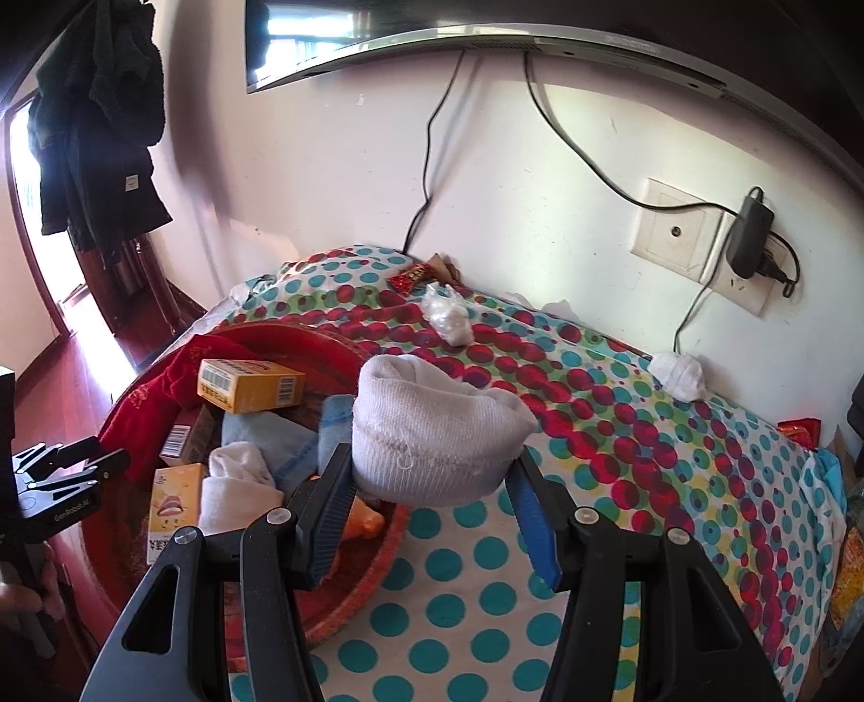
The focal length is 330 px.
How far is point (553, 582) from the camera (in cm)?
6.2
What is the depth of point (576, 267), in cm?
33.9
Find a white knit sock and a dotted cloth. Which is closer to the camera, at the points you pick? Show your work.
White knit sock: pixel (433, 439), depth ≈ 9.4 cm
Dotted cloth: pixel (460, 622), depth ≈ 15.8 cm
Depths: 9.4 < 15.8
Closer to the camera: white knit sock
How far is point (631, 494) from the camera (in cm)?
21.5
